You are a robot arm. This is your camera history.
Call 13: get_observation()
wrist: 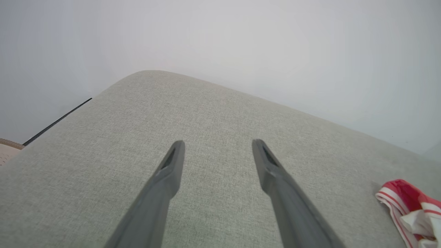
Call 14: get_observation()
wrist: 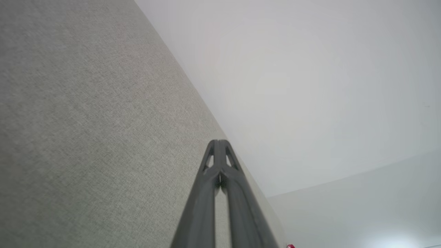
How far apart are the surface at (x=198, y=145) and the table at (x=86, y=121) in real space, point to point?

about 169 millimetres

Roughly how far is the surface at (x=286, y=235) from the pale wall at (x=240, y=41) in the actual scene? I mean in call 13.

about 496 millimetres

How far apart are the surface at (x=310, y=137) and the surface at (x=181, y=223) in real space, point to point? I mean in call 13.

about 248 millimetres

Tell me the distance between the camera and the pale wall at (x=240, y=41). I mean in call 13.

about 477 millimetres

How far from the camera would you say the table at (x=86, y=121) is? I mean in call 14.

about 158 millimetres

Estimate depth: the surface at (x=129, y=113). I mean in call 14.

about 202 millimetres

